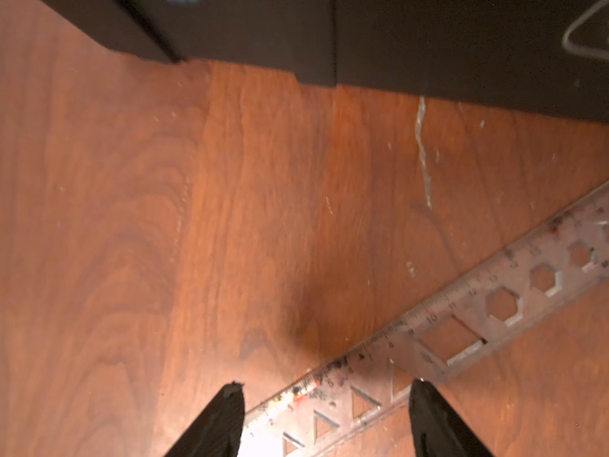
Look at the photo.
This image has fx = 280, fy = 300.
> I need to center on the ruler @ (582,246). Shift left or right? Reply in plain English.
Relative to the end effector, the ruler falls on the right.
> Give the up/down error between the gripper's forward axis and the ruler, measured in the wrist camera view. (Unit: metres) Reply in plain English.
In gripper coordinates, the vertical delta from the gripper's pointing axis to the ruler is 0.033 metres up.
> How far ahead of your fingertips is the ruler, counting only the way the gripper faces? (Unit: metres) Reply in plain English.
Counting only the direction the gripper points, the ruler is ahead of the jaw tips by 0.043 metres.
